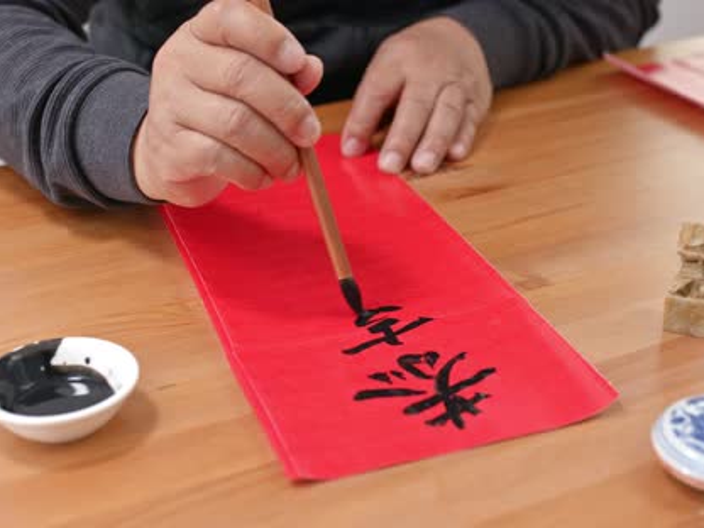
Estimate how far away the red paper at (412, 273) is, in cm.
75.0
